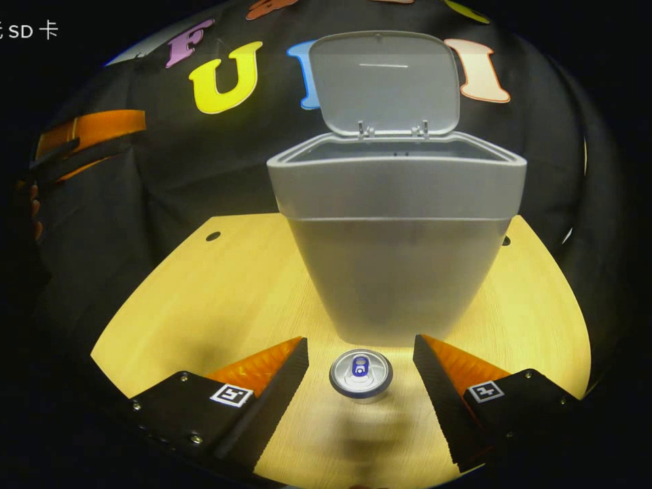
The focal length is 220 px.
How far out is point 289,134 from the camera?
1.779 feet

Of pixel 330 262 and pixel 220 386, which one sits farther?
pixel 330 262

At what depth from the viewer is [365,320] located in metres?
0.218

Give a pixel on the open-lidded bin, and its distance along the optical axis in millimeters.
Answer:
[396,225], 129 millimeters

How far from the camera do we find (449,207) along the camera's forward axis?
112 mm

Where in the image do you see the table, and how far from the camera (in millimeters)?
(204, 299), 397 millimeters

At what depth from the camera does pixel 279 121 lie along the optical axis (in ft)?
1.701

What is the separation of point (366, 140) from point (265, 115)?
17.29 inches

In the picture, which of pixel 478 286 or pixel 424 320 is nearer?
pixel 478 286

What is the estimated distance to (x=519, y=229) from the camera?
0.420 metres

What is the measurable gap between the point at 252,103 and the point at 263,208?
39.5 cm

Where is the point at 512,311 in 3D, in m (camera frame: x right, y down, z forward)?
(0.304, 0.128, 0.246)

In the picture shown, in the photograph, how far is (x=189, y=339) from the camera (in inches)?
12.27

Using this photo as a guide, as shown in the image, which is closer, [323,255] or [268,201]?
[323,255]

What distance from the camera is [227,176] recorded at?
635 millimetres

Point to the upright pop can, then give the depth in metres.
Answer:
[360, 373], 0.141 metres

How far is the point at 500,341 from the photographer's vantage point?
8.37 inches

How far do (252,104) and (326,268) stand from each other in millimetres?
618

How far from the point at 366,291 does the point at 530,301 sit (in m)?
0.336

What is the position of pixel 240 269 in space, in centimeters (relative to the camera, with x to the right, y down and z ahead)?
(-19.4, 6.3, 46.2)
